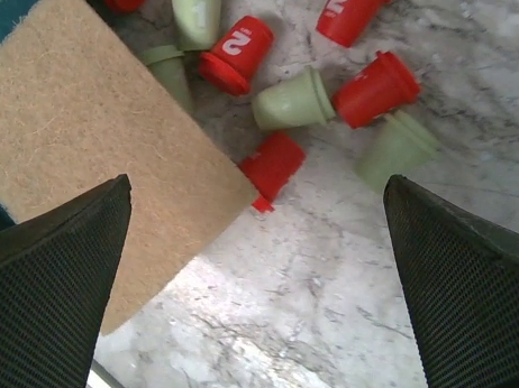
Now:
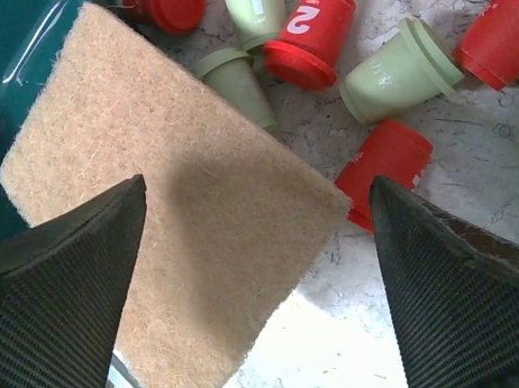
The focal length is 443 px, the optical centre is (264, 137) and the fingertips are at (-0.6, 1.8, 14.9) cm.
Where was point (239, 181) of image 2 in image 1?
[183, 167]
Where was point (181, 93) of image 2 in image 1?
[145, 90]
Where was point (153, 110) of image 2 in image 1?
[117, 96]
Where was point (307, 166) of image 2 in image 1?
[235, 169]
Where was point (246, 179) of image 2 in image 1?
[189, 167]
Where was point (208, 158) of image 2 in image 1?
[161, 146]
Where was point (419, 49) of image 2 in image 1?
[314, 92]
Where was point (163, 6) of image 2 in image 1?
out of view
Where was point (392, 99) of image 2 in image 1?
[287, 119]
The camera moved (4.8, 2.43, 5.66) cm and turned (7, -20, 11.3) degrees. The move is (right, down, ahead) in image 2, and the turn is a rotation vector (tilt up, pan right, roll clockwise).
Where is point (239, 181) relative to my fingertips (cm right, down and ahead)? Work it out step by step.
Same point in image 1: (183, 167)
Lens distortion: small
Corrected for the turn = (183, 167) rotated by (-7, 20, -11.3) degrees = (352, 222)
Shift in x = 352 - 239 = 113 px
Pixels from centre = 352 - 264 = 88 px
Depth = (focal length * move right - pixels from centre * move ahead) / shift = (443 * 4.8 - 88 * 5.66) / 113 = (2126.4 - 498.08) / 113 = 1628.32 / 113 = 14.4 cm
Right of the camera = (x - centre x) * depth / focal length = (239 - 264) * 14.4 / 443 = -0.8 cm
Down from the camera = (y - centre y) * depth / focal length = (181 - 137) * 14.4 / 443 = 1.4 cm
From the fingertips = (right, down, depth) - fingertips = (-0.8, 1.4, 14.4) - (-0.6, 1.8, 14.9) = (-0.2, -0.4, -0.5) cm
Between the fingers? yes
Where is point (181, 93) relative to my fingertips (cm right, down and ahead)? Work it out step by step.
Same point in image 1: (145, 90)
Lens distortion: small
Corrected for the turn = (145, 90) rotated by (-7, 20, -11.3) degrees = (300, 153)
Shift in x = 300 - 181 = 119 px
Pixels from centre = 300 - 264 = 36 px
Depth = (focal length * move right - pixels from centre * move ahead) / shift = (443 * 4.8 - 36 * 5.66) / 119 = (2126.4 - 203.76) / 119 = 1922.64 / 119 = 16.2 cm
Right of the camera = (x - centre x) * depth / focal length = (181 - 264) * 16.2 / 443 = -3.0 cm
Down from the camera = (y - centre y) * depth / focal length = (93 - 137) * 16.2 / 443 = -1.6 cm
From the fingertips = (right, down, depth) - fingertips = (-3.0, -1.6, 16.2) - (-0.6, 1.8, 14.9) = (-2.4, -3.4, 1.3) cm
Between the fingers? no
